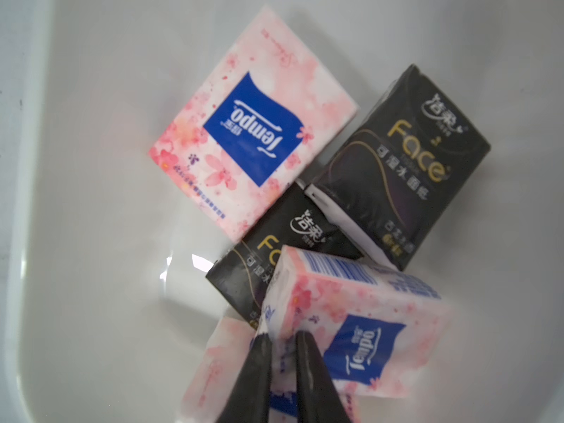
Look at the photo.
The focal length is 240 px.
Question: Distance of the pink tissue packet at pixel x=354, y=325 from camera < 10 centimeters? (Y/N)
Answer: Y

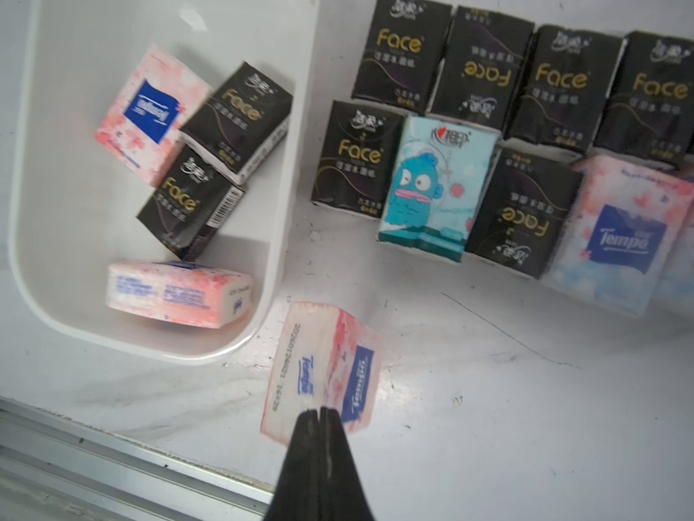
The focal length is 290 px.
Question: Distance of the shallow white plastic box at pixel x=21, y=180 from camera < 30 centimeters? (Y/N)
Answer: Y

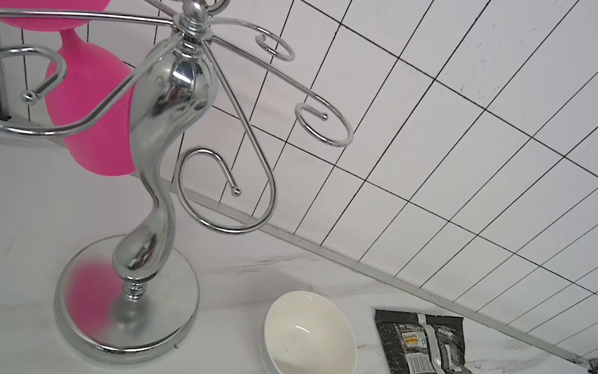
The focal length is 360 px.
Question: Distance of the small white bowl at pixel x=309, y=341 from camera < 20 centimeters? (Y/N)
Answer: N

